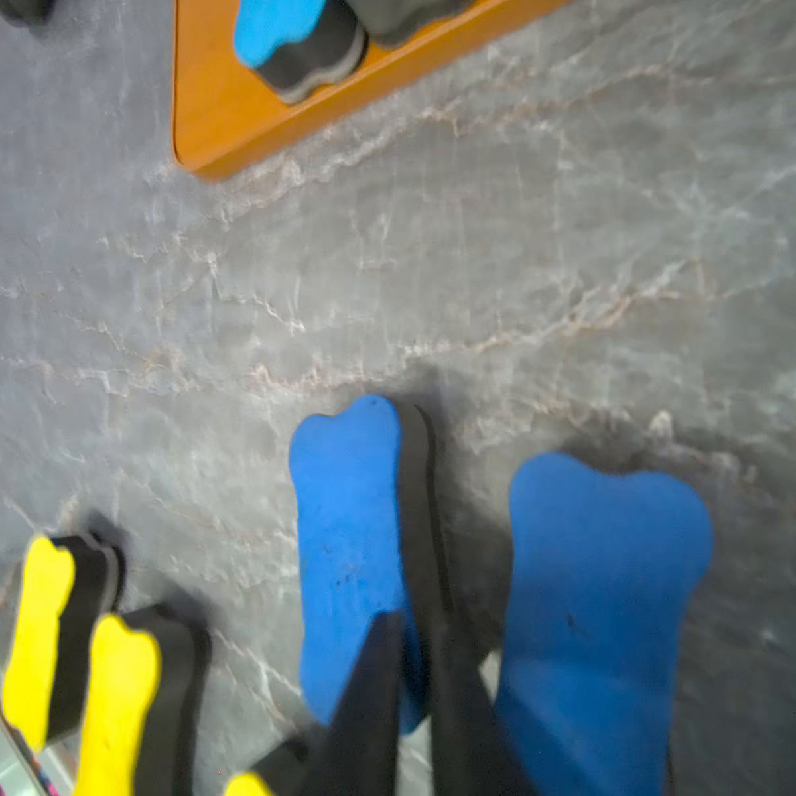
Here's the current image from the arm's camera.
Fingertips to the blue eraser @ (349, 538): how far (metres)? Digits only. 0.025
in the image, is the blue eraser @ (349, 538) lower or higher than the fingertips higher
